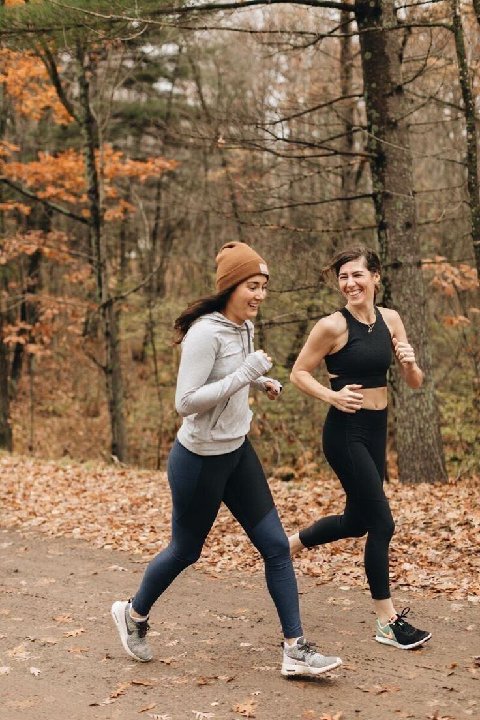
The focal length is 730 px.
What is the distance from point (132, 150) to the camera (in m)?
22.6

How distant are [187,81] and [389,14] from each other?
1413cm

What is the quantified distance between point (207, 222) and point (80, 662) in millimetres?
16301

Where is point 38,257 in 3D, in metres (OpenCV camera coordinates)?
(-5.75, -2.93, 20.92)

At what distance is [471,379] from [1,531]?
9.00m

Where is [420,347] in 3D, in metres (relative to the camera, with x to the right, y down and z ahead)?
(2.12, -0.15, 8.61)

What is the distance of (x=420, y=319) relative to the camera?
8.55m

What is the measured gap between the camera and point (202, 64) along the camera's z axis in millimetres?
20688

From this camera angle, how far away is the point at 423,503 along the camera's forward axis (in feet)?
25.6

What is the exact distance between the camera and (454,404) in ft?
45.8

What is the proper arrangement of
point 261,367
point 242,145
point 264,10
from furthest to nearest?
point 264,10, point 242,145, point 261,367

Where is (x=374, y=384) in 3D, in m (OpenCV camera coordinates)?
(0.78, 0.14, 4.26)

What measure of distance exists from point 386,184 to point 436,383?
272 inches

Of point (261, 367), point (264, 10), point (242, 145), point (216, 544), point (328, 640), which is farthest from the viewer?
point (264, 10)

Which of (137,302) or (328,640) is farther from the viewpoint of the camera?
(137,302)

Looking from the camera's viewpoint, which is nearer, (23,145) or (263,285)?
(263,285)

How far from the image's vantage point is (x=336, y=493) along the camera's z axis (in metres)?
9.03

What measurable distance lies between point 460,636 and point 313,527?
1.09 meters

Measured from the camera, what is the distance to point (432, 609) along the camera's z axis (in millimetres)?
5020

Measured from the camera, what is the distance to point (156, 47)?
39.4 ft

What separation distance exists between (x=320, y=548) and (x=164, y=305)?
12262mm

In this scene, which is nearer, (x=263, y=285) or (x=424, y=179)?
(x=263, y=285)

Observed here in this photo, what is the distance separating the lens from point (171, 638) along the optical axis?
4703 millimetres
